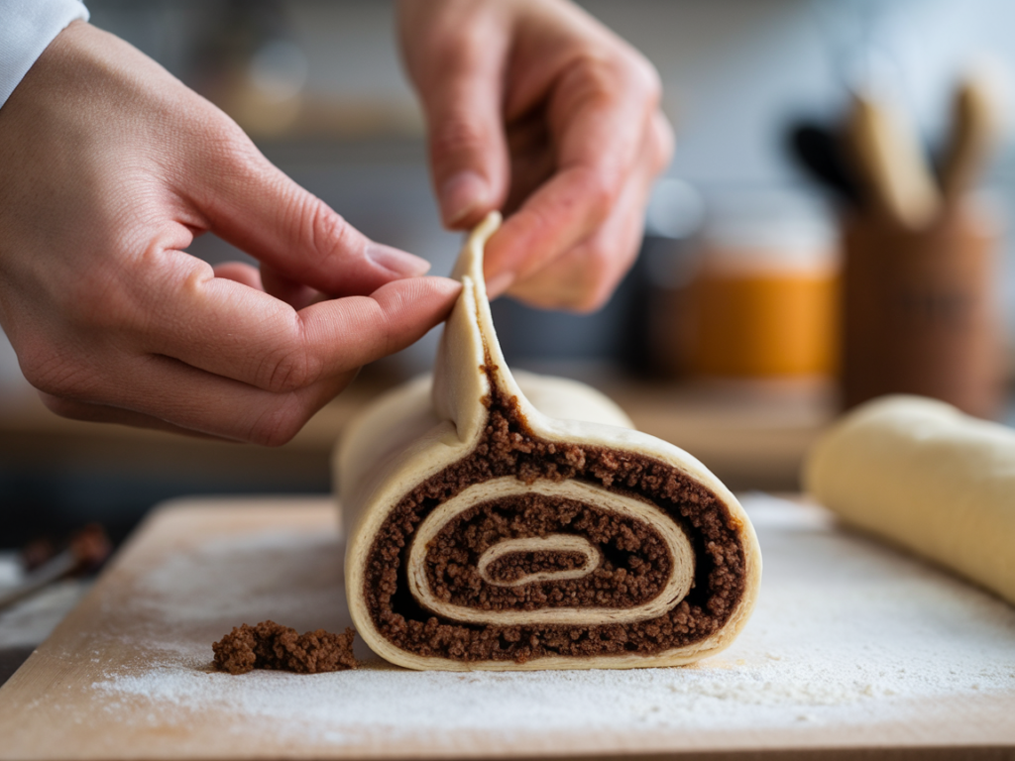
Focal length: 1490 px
- camera-to-dark utensil at (x=825, y=161) distance: 36.6 in
